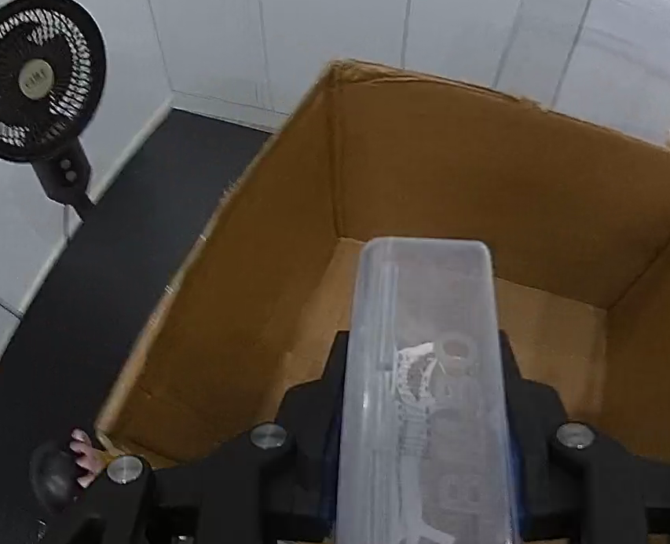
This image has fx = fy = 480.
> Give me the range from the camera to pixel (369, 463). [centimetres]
8.1 centimetres
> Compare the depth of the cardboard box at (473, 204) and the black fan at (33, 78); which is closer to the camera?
The cardboard box
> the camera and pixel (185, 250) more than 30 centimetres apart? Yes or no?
Yes
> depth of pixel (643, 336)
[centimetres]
31.4 centimetres
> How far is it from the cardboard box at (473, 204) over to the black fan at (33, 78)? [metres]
0.554 metres
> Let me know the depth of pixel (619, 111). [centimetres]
90.4 centimetres
